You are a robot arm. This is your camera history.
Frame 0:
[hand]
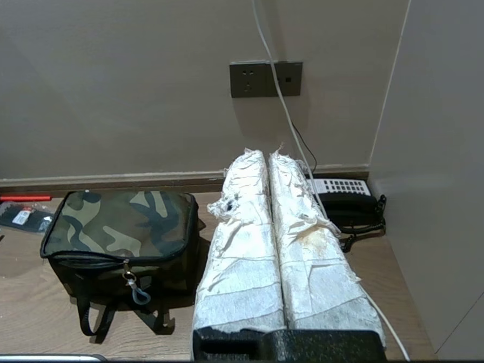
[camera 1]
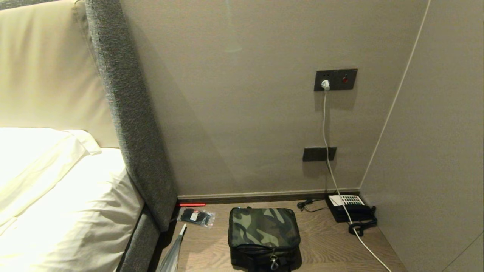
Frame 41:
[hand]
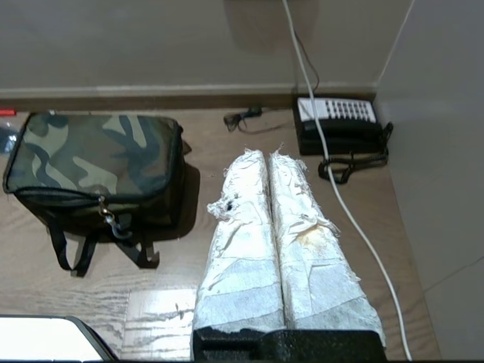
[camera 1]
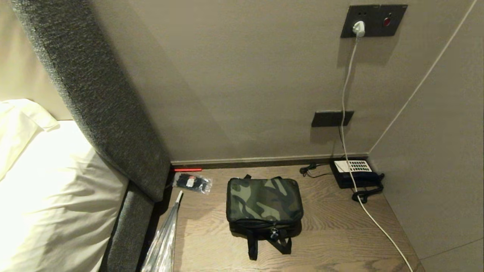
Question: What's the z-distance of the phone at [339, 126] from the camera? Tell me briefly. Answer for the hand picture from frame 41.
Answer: 85.2 cm or so.

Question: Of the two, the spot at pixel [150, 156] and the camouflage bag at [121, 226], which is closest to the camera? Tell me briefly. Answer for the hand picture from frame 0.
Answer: It looks like the camouflage bag at [121, 226] is nearer.

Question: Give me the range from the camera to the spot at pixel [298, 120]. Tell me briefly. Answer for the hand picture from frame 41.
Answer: About 91.1 cm.

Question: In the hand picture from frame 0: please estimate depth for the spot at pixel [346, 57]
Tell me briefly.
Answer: 83.1 cm or so.

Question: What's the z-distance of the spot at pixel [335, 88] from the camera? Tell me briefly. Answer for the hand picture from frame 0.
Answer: Around 88.5 cm.

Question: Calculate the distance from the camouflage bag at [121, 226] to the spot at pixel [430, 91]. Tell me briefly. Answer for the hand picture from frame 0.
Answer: Estimated: 70.2 cm.

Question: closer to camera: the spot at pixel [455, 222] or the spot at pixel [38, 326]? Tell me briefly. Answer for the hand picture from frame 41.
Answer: The spot at pixel [38, 326], by the look of it.

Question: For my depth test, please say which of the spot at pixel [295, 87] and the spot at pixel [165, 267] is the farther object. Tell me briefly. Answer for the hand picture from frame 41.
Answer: The more distant is the spot at pixel [295, 87].

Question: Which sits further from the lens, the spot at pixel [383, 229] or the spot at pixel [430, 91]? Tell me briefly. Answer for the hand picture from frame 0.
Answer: The spot at pixel [383, 229] is deeper.

